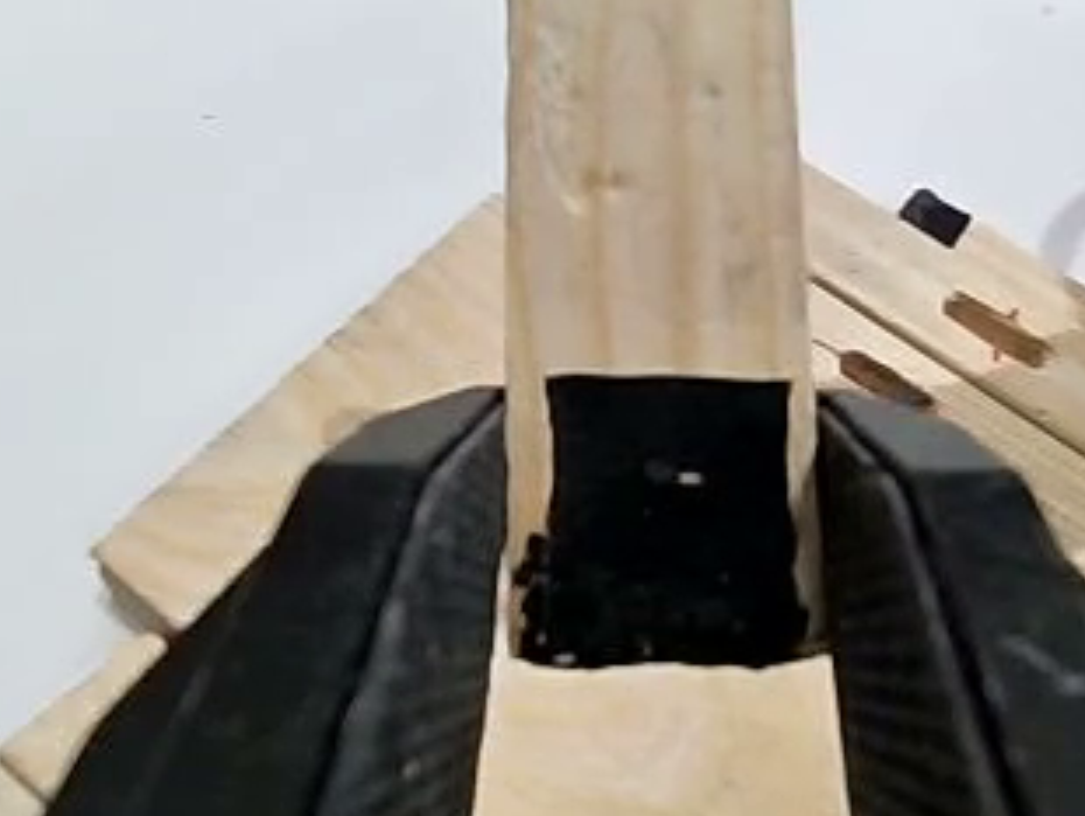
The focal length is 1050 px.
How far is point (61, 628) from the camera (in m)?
0.25
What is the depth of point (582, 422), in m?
0.10
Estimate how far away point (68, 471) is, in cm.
27.3
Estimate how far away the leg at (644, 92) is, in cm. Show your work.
Physical size: about 2.8 cm
Edge pixels: (508, 93), (795, 91)
Size in the image = sqrt((795 - 508)^2 + (93 - 91)^2) = 287 px
Depth = focal length * physical size / size in the image = 1050 * 2.8 / 287 = 10.2 cm
